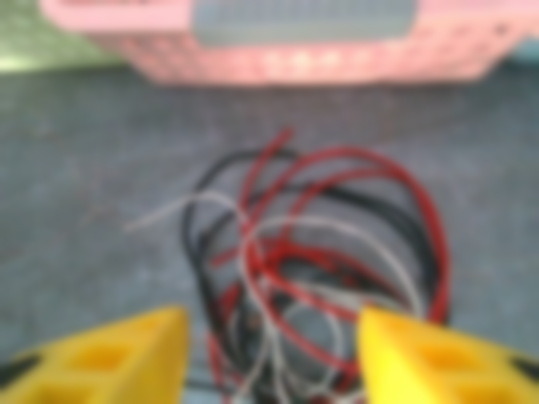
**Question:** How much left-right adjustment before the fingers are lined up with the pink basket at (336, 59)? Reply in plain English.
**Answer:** That's 0.030m to the right.

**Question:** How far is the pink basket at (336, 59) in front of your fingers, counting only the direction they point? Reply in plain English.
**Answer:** 0.104m or so.

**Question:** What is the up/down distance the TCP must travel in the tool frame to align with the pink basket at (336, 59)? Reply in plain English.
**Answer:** Nudge it 0.064m up.

